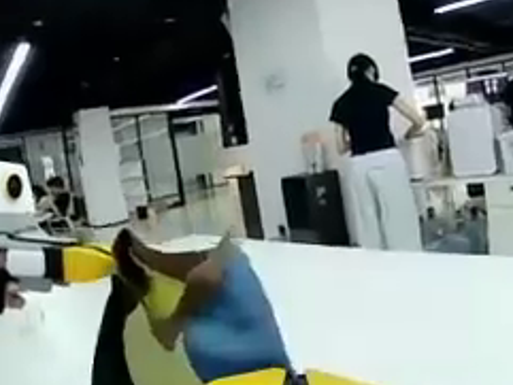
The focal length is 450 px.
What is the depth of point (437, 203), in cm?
321.9
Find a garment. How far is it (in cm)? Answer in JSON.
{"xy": [360, 109], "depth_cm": 255.9}
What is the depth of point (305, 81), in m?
3.151
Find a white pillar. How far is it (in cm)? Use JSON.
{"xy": [318, 9], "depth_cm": 299.4}
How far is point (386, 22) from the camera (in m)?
3.418
